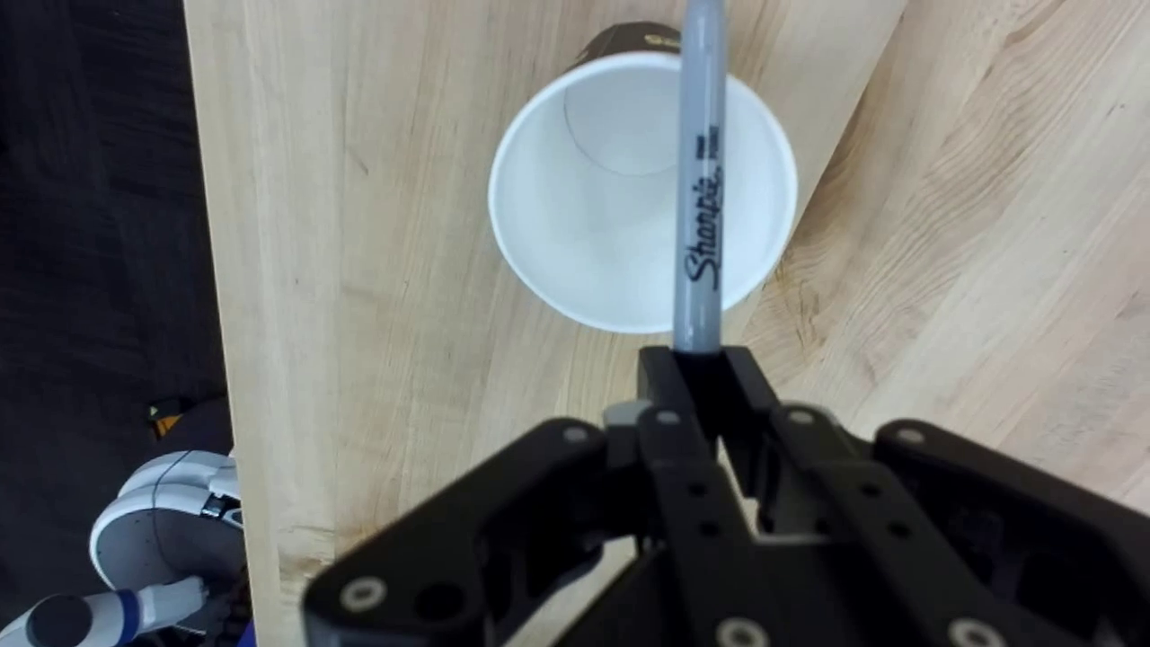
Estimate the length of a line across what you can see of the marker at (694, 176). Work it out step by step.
True size ≈ 1.0 cm
Edges: (678, 176), (722, 177)
Apparent size = √((722 − 678)² + (177 − 176)²) = 44 px
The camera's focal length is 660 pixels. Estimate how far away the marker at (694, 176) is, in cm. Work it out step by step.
Distance = focal length × true size / apparent size = 660 × 1.0 / 44 = 15.0 cm
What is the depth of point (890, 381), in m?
0.362
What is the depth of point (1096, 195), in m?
0.290
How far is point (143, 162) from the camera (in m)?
1.350
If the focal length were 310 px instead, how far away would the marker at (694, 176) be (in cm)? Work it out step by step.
Distance = focal length × true size / apparent size = 310 × 1.0 / 44 = 7.0 cm
